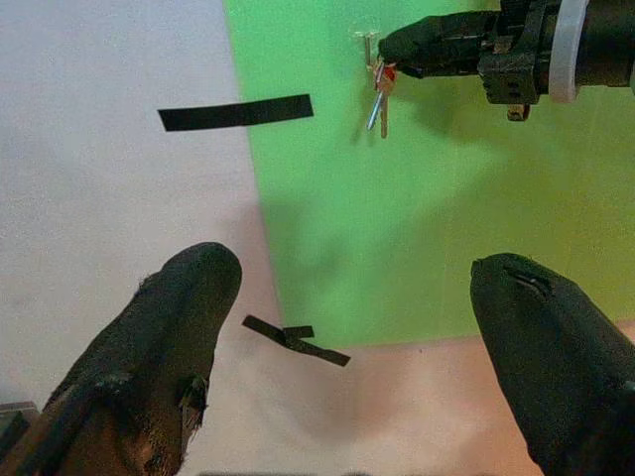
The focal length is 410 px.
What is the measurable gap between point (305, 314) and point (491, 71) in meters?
0.274

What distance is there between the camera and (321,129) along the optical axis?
312 millimetres

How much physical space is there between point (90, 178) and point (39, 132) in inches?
1.83

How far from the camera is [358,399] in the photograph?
0.465 metres

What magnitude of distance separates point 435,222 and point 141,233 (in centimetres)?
25.5

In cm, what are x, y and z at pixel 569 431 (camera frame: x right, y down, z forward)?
(3.9, 3.0, 6.3)

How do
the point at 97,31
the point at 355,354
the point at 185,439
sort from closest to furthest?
the point at 185,439 → the point at 97,31 → the point at 355,354

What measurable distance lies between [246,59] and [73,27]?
0.115 meters

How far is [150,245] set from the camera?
35.6 centimetres

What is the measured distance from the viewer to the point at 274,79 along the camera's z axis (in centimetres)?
29.3

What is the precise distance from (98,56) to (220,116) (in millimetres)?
90

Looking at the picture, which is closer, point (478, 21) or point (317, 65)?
point (478, 21)

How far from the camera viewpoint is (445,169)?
13.02 inches

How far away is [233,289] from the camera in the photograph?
101mm

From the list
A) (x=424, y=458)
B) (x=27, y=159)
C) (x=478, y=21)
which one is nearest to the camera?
(x=478, y=21)

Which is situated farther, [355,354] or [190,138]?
[355,354]

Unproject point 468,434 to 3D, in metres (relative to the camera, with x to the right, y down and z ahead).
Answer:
(0.185, 0.247, 0.508)

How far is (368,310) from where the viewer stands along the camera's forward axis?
1.321ft

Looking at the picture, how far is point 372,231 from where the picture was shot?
358mm

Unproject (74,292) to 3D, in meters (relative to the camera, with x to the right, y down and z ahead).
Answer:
(-0.229, 0.050, 0.376)

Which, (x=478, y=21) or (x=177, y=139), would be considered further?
(x=177, y=139)

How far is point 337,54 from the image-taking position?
28.6 centimetres

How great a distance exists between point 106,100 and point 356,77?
0.183 meters
